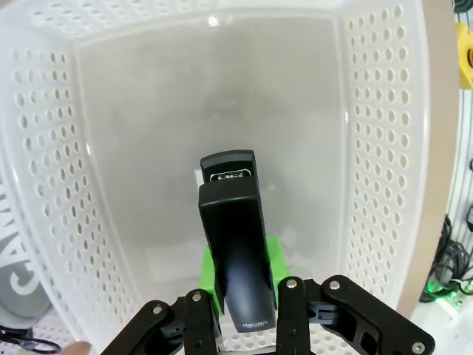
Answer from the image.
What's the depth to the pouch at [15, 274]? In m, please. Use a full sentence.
The distance between the lens and the pouch at [15, 274] is 0.150 m.
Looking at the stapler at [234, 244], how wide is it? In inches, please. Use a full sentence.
Measured across, the stapler at [234, 244] comes to 1.0 in.
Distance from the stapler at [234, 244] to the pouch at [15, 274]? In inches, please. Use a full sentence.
The vector from the pouch at [15, 274] to the stapler at [234, 244] has a length of 7.1 in.
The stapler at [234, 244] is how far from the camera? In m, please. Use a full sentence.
Measured from the camera, the stapler at [234, 244] is 0.117 m away.
